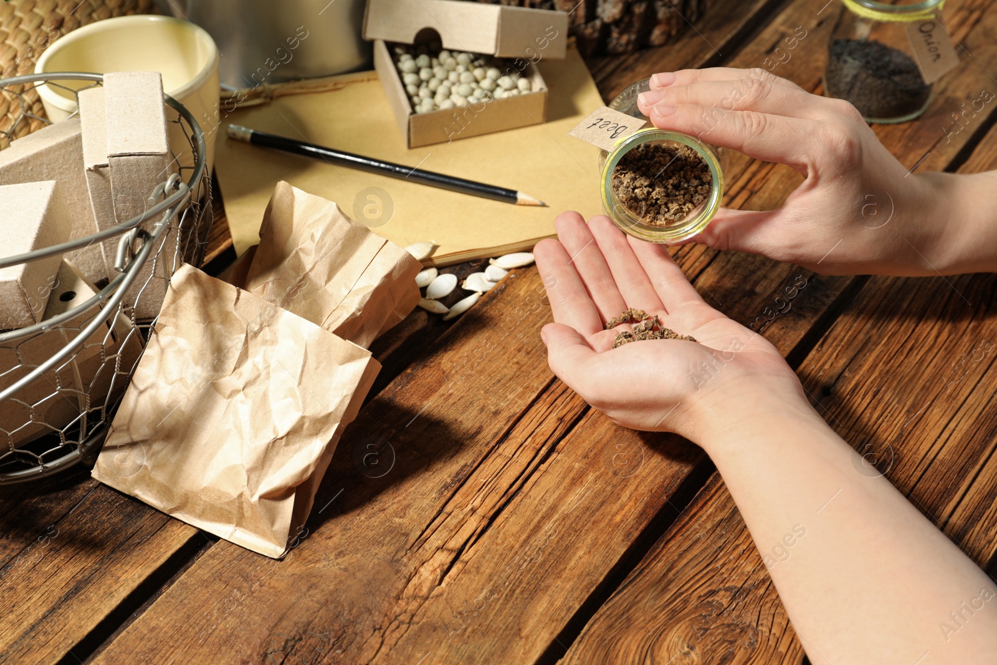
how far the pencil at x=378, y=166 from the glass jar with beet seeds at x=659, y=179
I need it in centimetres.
17.7 cm
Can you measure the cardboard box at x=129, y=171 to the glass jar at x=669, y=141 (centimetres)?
23.8 cm
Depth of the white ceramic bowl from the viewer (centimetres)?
56.9 cm
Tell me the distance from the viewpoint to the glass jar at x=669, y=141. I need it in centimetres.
48.8 cm
